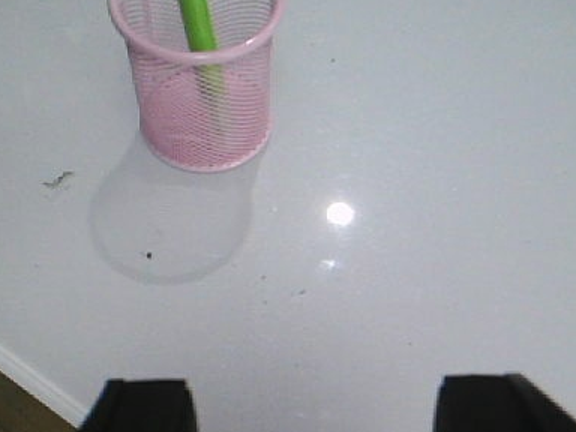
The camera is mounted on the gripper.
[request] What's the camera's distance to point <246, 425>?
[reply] 0.369 meters
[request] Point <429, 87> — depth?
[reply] 0.491 meters
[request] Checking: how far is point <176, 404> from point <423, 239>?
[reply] 0.338 meters
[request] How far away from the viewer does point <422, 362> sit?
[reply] 0.390 meters
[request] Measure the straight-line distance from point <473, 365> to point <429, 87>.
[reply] 0.193 meters
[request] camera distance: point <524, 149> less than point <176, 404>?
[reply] no
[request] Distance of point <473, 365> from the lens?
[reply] 0.391 meters
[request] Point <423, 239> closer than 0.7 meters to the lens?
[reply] yes
